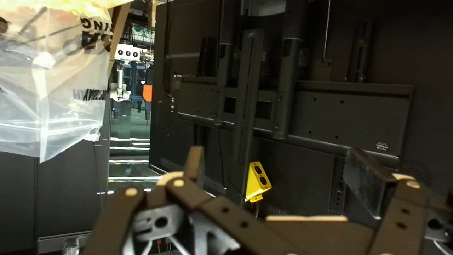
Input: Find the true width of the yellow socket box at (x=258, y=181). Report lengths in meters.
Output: around 0.075 m
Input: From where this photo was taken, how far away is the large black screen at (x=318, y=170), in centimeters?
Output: around 71.5 cm
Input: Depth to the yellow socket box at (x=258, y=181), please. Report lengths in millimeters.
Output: around 806 mm
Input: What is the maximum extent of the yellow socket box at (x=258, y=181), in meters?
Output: around 0.116 m
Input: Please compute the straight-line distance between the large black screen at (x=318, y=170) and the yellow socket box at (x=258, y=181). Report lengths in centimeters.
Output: around 18.7 cm
